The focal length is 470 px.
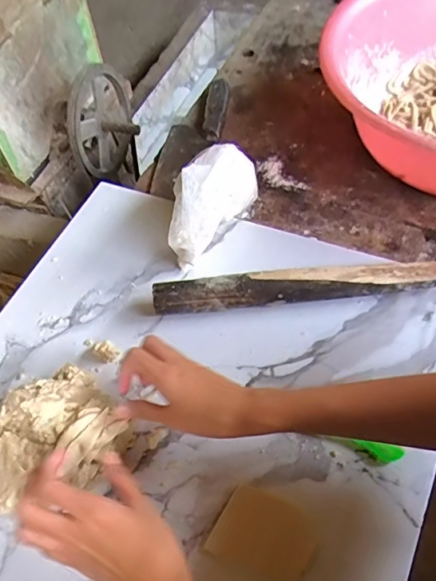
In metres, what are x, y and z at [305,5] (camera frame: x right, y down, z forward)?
(0.154, -0.487, 0.910)

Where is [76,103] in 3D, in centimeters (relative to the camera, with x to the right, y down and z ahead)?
(-25.1, -32.3, 90.4)

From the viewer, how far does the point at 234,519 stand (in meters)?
0.385

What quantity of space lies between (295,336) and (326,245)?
0.131 metres

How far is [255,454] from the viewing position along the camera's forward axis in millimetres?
425

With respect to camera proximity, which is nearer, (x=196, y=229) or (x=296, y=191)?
(x=196, y=229)

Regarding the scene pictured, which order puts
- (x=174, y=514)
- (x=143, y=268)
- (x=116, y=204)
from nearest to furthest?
(x=174, y=514) → (x=143, y=268) → (x=116, y=204)

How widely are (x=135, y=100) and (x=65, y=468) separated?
6.319 ft

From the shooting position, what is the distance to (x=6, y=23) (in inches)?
33.42

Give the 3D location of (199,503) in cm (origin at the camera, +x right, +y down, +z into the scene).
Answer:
(-1.7, 19.4, 40.4)

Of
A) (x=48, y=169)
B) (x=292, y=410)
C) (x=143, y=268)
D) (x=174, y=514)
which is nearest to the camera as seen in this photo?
(x=292, y=410)

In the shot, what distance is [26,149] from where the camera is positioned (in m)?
0.944

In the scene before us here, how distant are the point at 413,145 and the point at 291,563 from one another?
0.415m

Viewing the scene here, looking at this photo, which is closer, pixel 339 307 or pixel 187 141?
pixel 339 307

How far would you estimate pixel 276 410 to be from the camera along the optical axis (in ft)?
1.141

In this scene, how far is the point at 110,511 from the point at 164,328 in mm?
235

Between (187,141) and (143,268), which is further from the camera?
(187,141)

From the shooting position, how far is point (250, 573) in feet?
1.187

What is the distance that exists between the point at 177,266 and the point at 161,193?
132 mm

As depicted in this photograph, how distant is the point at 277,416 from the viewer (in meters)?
0.348

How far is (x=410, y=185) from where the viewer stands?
2.003 feet

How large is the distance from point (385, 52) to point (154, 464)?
63.8 centimetres

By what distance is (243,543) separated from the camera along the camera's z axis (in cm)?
37.5
